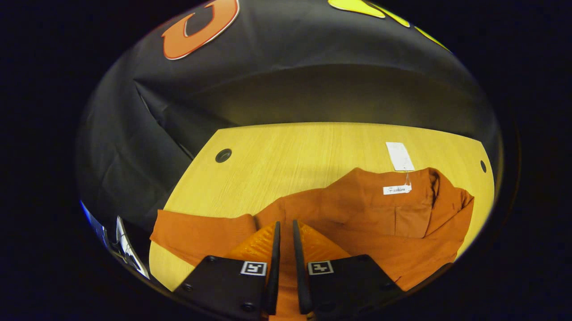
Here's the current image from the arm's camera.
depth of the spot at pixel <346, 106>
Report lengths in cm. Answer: 29 centimeters.
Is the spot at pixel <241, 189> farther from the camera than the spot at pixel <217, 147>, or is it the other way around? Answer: The spot at pixel <217, 147>.
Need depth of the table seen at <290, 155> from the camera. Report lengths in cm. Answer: 31 centimeters.
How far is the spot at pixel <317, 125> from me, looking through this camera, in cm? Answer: 35 centimeters.
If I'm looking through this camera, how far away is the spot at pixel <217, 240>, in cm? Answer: 20 centimeters.
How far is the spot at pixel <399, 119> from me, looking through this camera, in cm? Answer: 27 centimeters.
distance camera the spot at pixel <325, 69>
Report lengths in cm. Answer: 21 centimeters.
